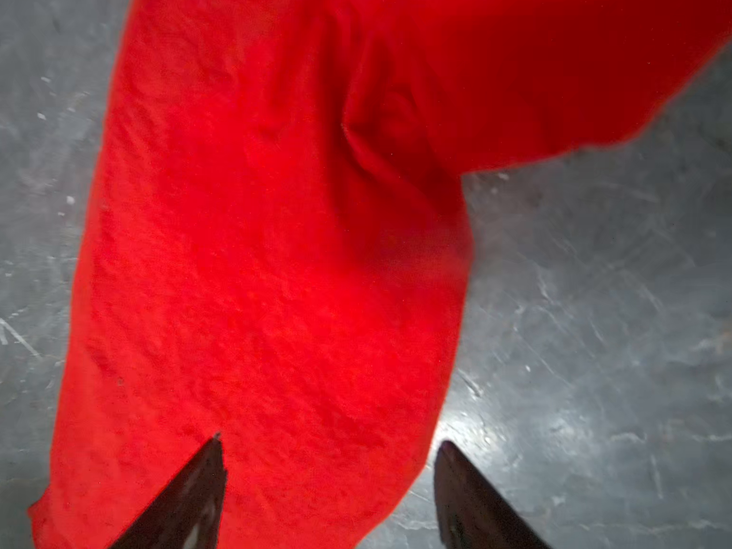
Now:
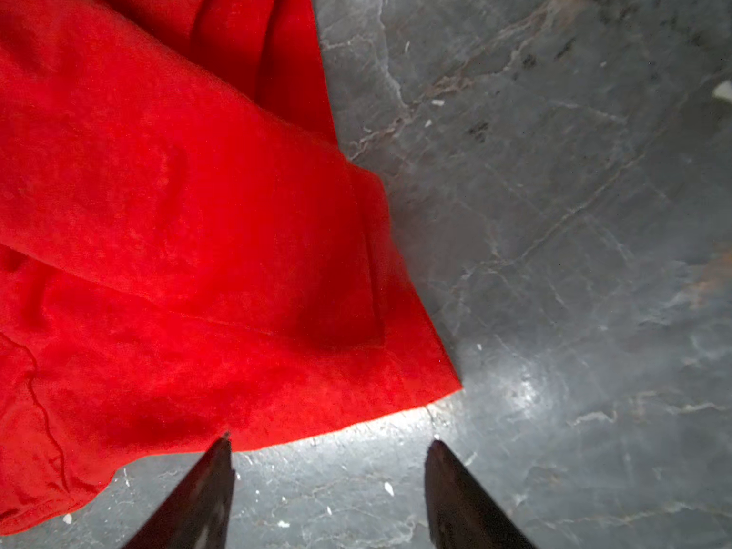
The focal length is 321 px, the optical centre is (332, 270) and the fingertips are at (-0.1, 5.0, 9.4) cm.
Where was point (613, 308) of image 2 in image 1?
[646, 347]
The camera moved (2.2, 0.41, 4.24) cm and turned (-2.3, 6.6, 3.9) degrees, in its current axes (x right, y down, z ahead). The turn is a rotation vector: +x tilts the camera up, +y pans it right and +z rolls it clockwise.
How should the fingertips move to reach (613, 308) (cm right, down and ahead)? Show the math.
Same point in image 1: (646, 347)
Lens distortion: small
With the camera's turn undone = (646, 347) rotated by (2.3, -6.6, -3.9) degrees = (582, 309)
Parallax in x = 582 − 613 = -31 px
Pixels from centre = 582 − 332 = 250 px
Depth = (focal length × move right − pixels from centre × move ahead) / parallax = (321 × 2.2 − 250 × 4.24) / (-31) = (706.2 − 1060) / (-31) = -353.8 / (-31) = 11.4 cm
Right of the camera = (x − centre x) × depth / focal length = (613 − 332) × 11.4 / 321 = 10.0 cm
Down from the camera = (y − centre y) × depth / focal length = (308 − 270) × 11.4 / 321 = 1.3 cm
Offset = (right, down, depth) − fingertips = (10.0, 1.3, 11.4) − (-0.1, 5.0, 9.4) = (10.1, -3.7, 2.0) cm
Is that point where the fingertips would close? no
